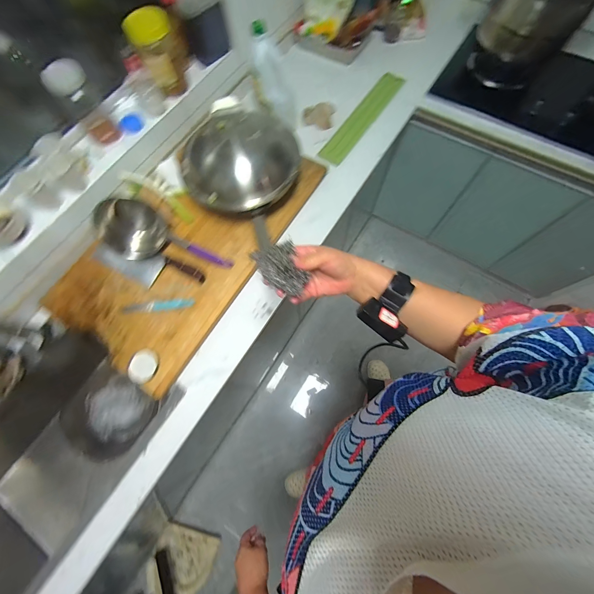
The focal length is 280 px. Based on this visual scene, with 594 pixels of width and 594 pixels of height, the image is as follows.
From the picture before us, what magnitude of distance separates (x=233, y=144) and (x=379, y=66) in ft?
2.994

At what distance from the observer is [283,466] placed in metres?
1.313

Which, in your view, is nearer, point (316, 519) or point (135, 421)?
point (316, 519)

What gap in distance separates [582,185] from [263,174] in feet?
3.142

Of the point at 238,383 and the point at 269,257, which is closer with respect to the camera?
the point at 269,257

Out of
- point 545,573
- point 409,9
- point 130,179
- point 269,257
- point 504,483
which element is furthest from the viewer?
point 409,9

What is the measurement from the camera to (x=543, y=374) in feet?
0.693

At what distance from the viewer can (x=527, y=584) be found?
0.444ft

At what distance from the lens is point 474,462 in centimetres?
18.9

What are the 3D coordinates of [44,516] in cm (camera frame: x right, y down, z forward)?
(-67.0, 58.2, 73.3)

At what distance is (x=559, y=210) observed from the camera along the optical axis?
3.279 feet

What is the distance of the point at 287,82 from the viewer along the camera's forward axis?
119.3 cm

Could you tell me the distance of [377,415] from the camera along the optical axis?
276 millimetres

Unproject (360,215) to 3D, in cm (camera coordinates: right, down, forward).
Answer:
(34.6, -44.8, 151.4)

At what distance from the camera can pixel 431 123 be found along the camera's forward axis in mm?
972

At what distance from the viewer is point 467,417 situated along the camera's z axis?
0.703 ft

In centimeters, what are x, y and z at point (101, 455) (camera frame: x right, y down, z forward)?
(-56.2, 45.5, 79.3)

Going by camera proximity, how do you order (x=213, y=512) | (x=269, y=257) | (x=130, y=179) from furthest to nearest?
(x=213, y=512)
(x=130, y=179)
(x=269, y=257)

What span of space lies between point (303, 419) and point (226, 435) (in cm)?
37.5

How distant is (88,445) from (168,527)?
0.714m

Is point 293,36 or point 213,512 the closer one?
point 293,36

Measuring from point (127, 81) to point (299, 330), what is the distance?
1.109 m

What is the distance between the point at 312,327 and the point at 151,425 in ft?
2.914
